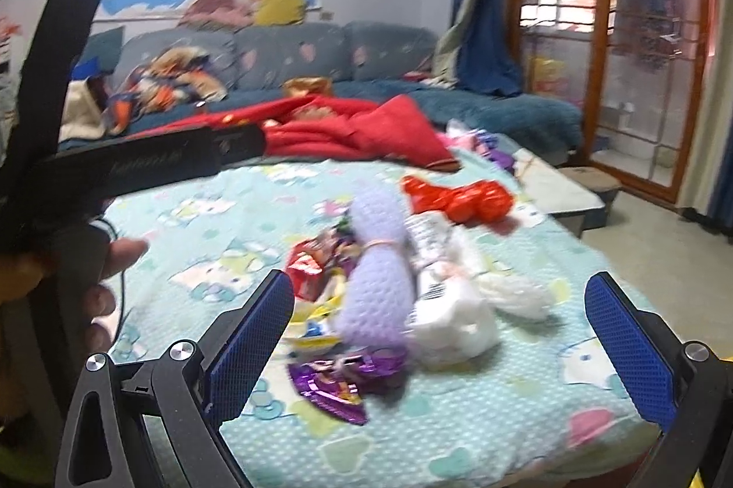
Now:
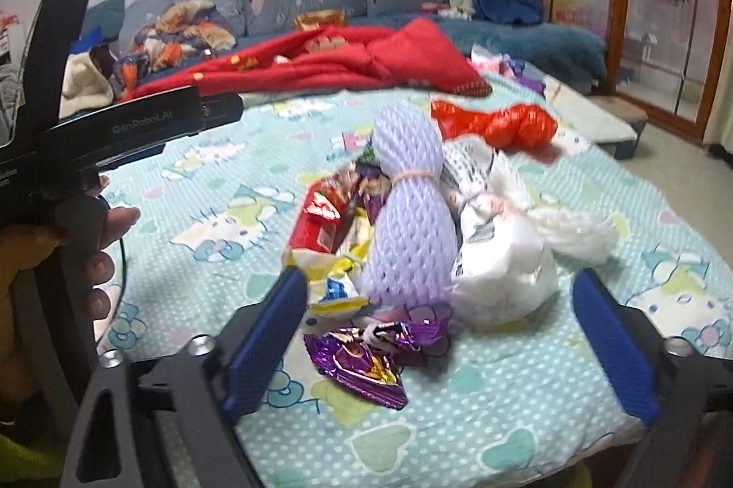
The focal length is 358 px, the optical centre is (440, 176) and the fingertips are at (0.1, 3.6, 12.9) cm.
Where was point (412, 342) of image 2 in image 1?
[372, 371]
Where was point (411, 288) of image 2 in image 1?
[375, 331]
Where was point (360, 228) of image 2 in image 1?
[336, 284]
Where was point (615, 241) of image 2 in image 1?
[552, 302]
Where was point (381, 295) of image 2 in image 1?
[351, 336]
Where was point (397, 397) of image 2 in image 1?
[360, 416]
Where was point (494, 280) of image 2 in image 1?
[441, 328]
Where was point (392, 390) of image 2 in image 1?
[355, 410]
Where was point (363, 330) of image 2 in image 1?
[335, 361]
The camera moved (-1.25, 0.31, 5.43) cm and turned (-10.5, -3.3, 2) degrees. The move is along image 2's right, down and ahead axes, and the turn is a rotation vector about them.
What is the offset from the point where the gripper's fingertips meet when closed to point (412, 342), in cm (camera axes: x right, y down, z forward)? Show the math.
Same point in image 1: (372, 371)
Lens distortion: too large to triangulate
Estimated depth ≈ 15.7 cm
Right of the camera ≈ -1.3 cm
Down from the camera ≈ 7.9 cm
From the fingertips = (right, down, depth) − fingertips = (-1.3, 7.9, 15.7) − (0.1, 3.6, 12.9) = (-1.4, 4.3, 2.8) cm
Between the fingers? no
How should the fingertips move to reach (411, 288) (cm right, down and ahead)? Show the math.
Same point in image 1: (375, 331)
Lens distortion: too large to triangulate
Estimated depth ≈ 18.9 cm
Right of the camera ≈ -1.6 cm
Down from the camera ≈ 6.1 cm
From the fingertips = (right, down, depth) − fingertips = (-1.6, 6.1, 18.9) − (0.1, 3.6, 12.9) = (-1.7, 2.5, 6.0) cm
Between the fingers? no
